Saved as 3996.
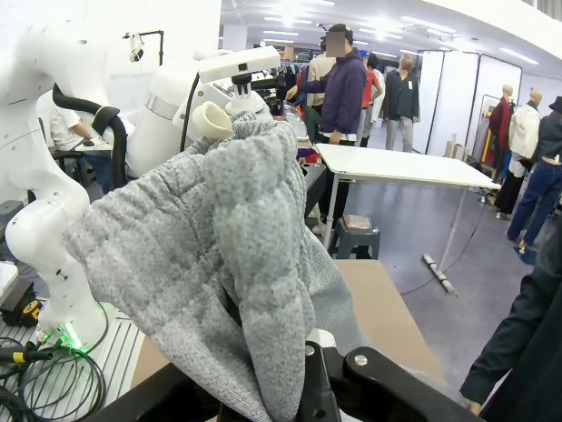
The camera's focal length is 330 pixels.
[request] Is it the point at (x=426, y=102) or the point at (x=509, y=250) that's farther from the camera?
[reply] point at (x=426, y=102)
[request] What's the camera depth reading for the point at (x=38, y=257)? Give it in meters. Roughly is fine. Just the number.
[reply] 0.5
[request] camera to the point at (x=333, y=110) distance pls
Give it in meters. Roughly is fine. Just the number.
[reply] 2.2
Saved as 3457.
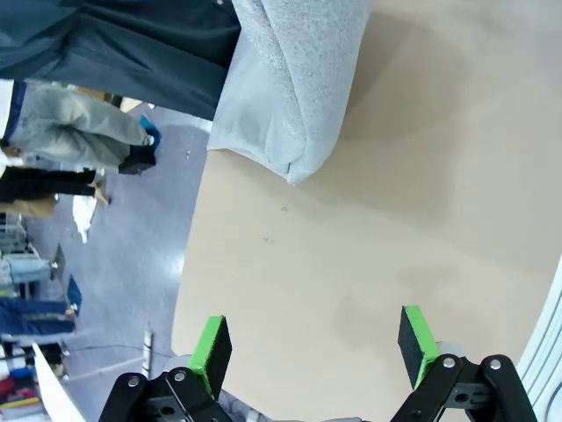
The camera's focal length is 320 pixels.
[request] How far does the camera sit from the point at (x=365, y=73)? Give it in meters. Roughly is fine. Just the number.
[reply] 0.4
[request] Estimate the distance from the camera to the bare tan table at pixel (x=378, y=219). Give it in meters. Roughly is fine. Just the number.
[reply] 0.4
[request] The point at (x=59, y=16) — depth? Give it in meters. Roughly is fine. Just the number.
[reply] 0.3
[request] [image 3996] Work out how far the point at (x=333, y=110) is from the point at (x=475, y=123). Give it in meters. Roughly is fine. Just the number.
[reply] 3.0
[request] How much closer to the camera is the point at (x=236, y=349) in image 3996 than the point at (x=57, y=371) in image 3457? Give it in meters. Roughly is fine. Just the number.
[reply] 2.7
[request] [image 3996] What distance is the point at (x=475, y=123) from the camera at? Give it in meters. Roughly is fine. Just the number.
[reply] 4.0
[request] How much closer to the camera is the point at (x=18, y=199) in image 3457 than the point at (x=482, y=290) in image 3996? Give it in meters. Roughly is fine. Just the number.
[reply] 0.5
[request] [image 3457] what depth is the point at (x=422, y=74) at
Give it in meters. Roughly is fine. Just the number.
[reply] 0.4
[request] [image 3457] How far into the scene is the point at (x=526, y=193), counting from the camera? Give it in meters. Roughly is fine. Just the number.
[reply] 0.3
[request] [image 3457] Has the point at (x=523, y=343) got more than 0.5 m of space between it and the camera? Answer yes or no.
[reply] No.
